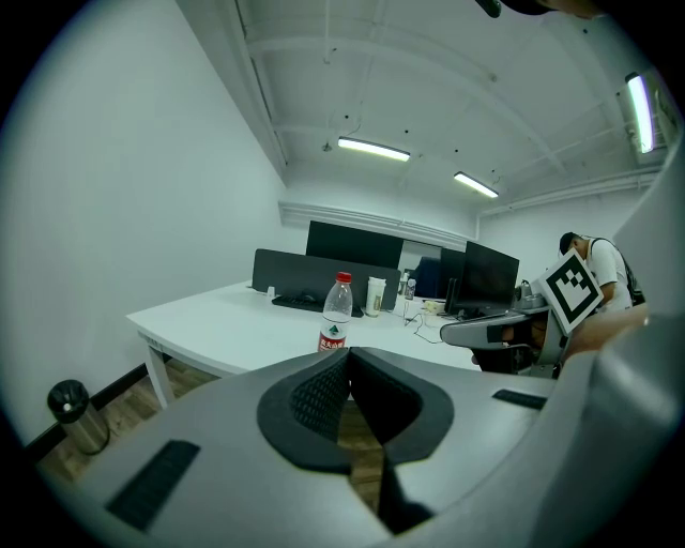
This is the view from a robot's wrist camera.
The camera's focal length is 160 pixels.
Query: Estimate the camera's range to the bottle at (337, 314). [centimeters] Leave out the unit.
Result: 33.7
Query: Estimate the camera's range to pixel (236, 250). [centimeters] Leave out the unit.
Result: 184.3
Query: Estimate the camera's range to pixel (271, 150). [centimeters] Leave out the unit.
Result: 235.5
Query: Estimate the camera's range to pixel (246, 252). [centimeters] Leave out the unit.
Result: 212.8
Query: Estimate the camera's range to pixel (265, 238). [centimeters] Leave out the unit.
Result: 273.6
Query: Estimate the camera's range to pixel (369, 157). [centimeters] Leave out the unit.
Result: 307.2
